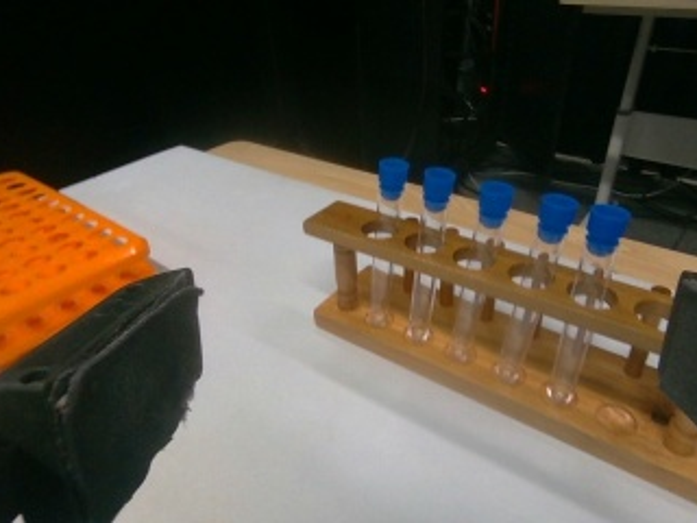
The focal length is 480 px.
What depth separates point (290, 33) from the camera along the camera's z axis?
60.80 inches

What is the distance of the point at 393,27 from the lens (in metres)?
1.436

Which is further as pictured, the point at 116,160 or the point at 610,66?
the point at 610,66

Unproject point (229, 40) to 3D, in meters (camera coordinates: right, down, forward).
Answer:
(-0.374, -0.701, 1.523)

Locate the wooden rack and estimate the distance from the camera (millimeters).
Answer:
(512,378), 266 millimeters

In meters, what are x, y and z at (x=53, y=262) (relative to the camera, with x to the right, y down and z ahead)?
(-0.203, 0.001, 0.340)

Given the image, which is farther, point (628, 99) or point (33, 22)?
point (628, 99)

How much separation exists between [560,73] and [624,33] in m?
0.492

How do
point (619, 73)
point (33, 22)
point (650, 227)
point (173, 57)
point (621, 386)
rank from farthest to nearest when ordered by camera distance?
point (619, 73), point (650, 227), point (173, 57), point (33, 22), point (621, 386)

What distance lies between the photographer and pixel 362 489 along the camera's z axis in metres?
0.235

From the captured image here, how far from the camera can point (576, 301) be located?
0.708 feet

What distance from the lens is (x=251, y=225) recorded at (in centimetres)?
47.1

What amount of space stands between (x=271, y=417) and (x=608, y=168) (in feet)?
5.280

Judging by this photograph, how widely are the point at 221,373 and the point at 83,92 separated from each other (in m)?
1.112

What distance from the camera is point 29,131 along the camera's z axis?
1067mm

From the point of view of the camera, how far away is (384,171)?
10.05 inches

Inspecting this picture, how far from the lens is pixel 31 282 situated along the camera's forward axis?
0.321m

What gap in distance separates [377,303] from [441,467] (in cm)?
10.7
